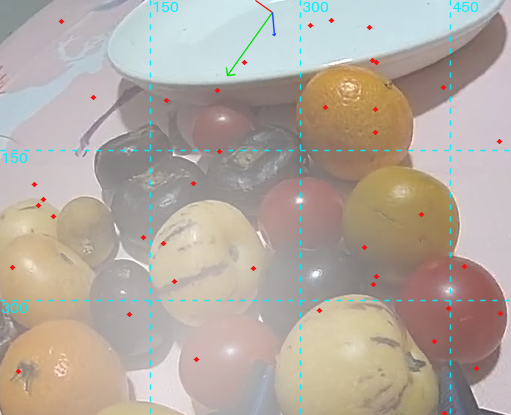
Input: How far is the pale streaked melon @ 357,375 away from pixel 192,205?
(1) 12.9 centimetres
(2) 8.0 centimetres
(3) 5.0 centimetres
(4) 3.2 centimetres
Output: 2
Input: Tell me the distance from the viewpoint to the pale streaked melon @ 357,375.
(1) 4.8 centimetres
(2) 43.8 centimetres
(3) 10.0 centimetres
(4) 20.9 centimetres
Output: 3
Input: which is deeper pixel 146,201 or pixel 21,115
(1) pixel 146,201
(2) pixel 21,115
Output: 2
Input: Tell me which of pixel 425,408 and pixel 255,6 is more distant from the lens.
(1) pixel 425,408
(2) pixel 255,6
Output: 2
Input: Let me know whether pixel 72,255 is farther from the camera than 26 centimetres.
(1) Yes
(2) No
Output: 2
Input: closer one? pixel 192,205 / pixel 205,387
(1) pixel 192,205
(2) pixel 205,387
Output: 2
